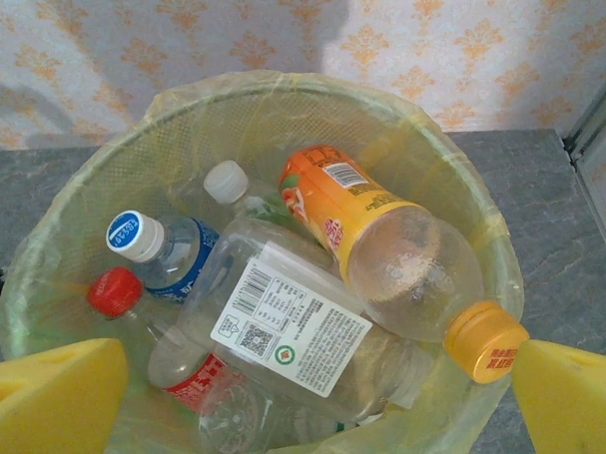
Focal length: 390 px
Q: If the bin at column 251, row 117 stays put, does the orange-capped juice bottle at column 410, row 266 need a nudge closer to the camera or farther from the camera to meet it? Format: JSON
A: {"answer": "farther"}
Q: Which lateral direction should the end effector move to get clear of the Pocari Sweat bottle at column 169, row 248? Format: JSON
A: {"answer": "right"}
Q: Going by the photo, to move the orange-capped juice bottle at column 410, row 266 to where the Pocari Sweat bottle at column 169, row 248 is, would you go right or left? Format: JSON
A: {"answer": "left"}
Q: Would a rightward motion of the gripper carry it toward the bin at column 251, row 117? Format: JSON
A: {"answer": false}
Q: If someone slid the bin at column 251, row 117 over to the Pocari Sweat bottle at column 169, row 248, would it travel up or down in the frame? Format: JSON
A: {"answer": "down"}
